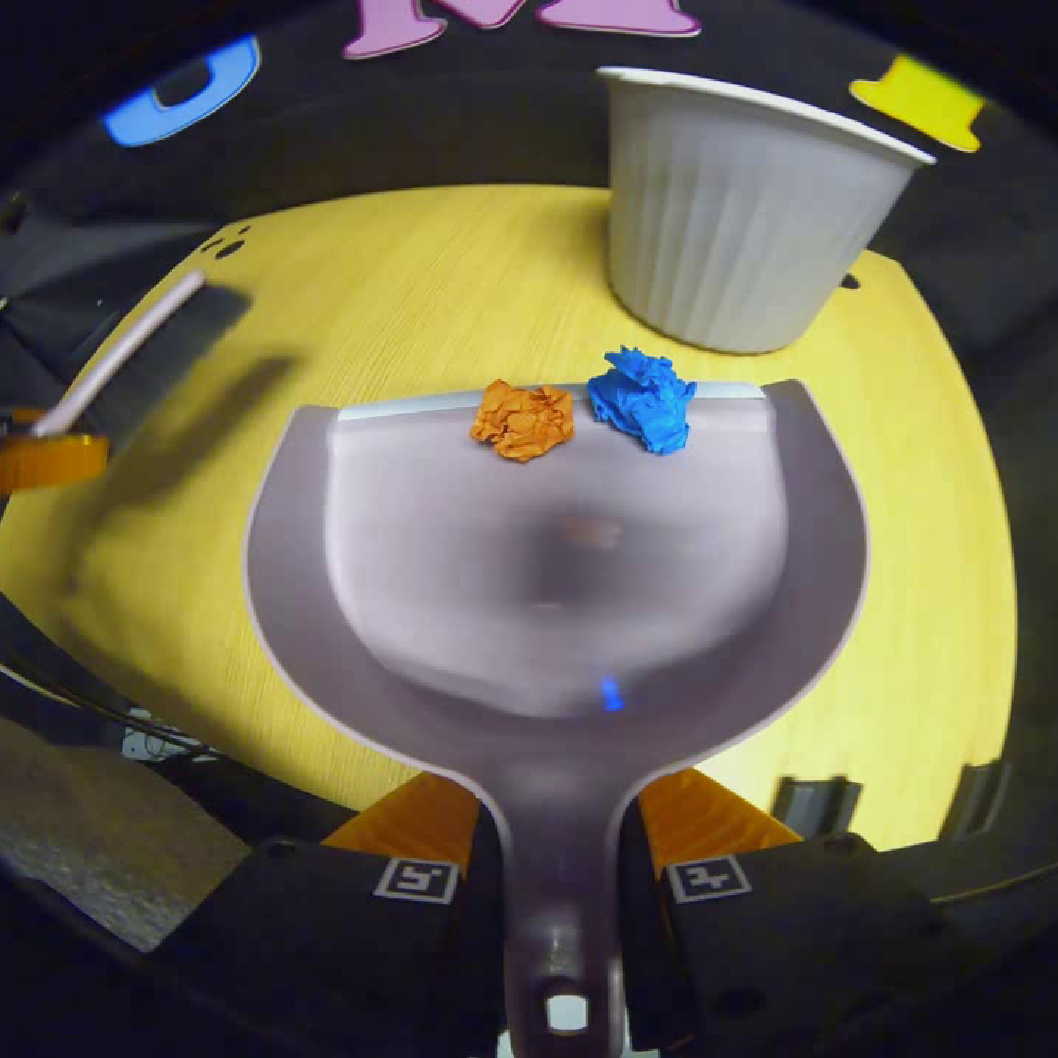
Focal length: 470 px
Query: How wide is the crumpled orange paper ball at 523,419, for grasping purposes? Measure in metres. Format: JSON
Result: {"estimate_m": 0.04}
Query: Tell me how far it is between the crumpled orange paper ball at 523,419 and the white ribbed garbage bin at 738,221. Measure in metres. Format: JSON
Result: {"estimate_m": 0.16}
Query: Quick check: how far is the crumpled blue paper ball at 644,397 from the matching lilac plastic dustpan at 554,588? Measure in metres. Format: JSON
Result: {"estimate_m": 0.09}
